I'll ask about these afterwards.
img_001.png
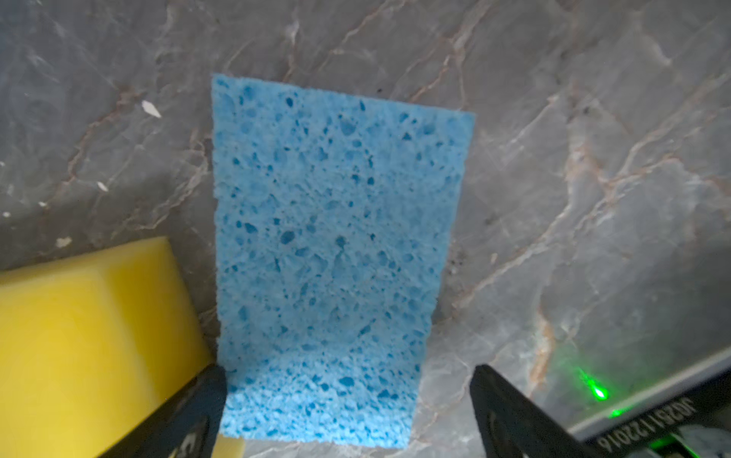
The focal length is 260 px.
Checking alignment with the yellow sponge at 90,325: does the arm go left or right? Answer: left
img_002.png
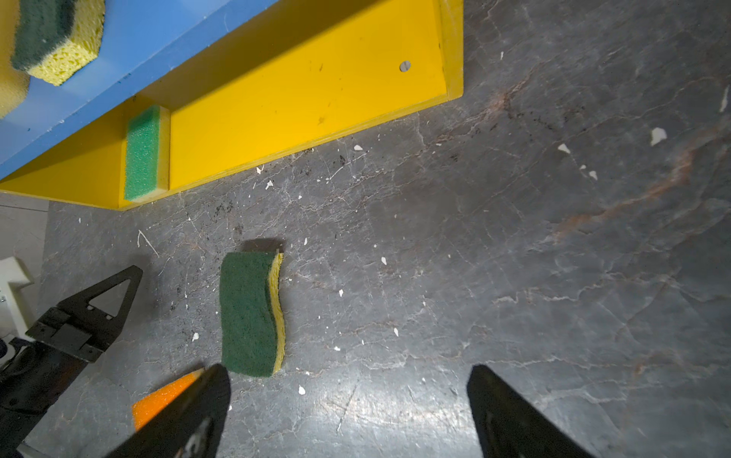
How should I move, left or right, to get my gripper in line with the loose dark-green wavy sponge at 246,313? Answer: left
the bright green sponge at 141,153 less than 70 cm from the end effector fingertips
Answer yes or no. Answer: Yes.
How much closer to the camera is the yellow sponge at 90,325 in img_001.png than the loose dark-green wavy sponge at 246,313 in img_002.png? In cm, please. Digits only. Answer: 17.9
